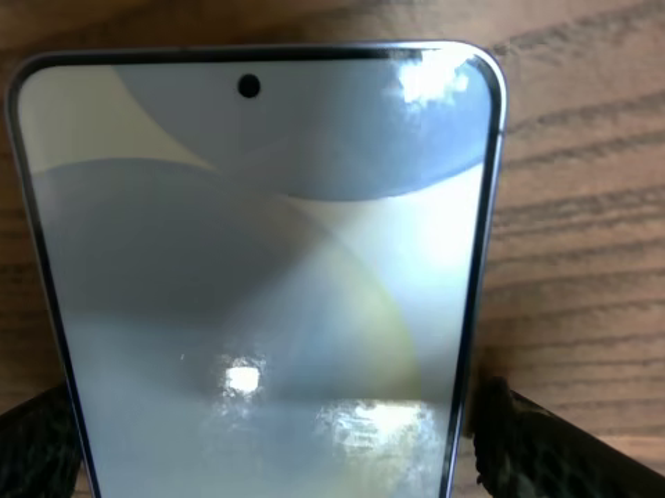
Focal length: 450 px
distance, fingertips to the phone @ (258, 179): 0.051m
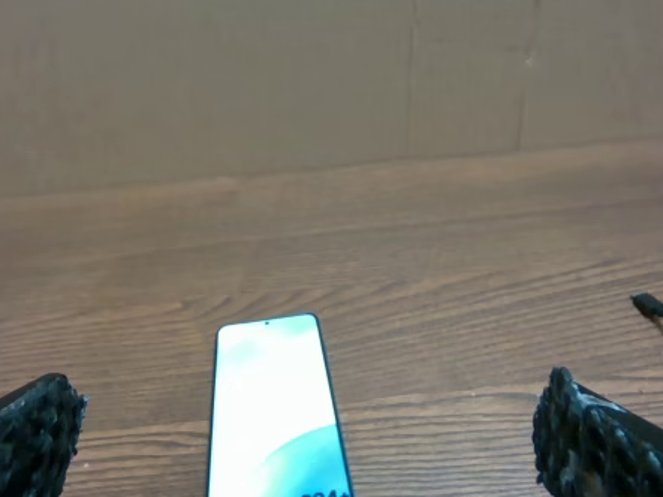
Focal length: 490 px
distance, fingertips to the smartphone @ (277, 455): 0.193m
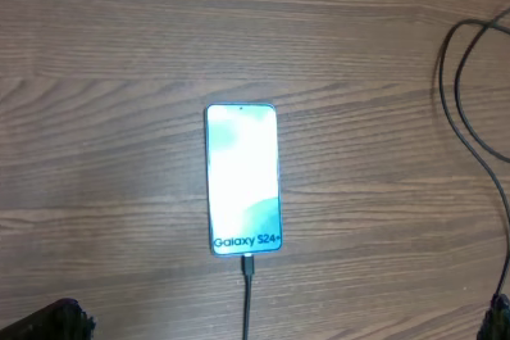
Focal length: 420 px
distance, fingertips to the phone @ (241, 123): 0.366m
